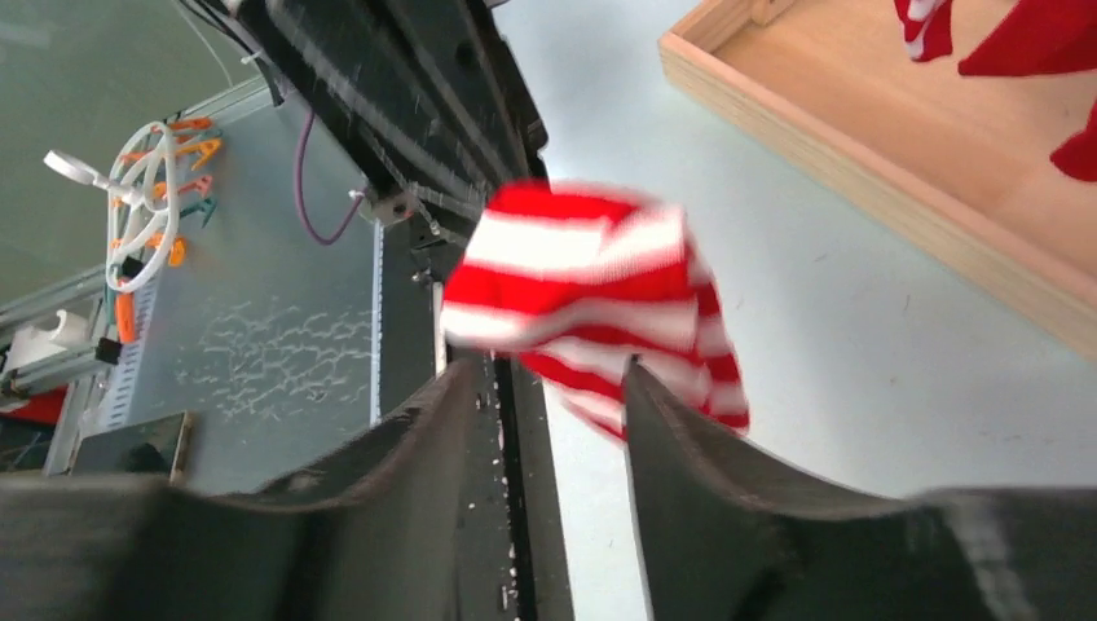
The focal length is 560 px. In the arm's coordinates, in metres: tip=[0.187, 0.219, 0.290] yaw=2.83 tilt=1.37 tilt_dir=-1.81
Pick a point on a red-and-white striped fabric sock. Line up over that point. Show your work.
Red-and-white striped fabric sock: at (581, 290)
Going straight down, the gripper lands at: (682, 507)
Gap right in the picture: about 0.013 m (as if seen from straight overhead; perspective puts the point's pixel left of the landing spot)
Gap up in the picture: about 0.018 m
Picture right, in the arm's axes = (cos(yaw), sin(yaw)) = (cos(2.83), sin(2.83)) = (-0.952, 0.307)
Picture up, in the arm's axes = (-sin(yaw), cos(yaw)) = (-0.307, -0.952)
Move = gap right * picture right + gap up * picture up = 0.013 * (-0.952, 0.307) + 0.018 * (-0.307, -0.952) = (-0.018, -0.013) m
New position = tip + move = (0.187, 0.219) + (-0.018, -0.013) = (0.169, 0.206) m
Length of the move = sqrt((-0.018)^2 + (-0.013)^2) = 0.022 m
Lined up to begin with (within 0.02 m)? 0.022 >= 0.02, so no
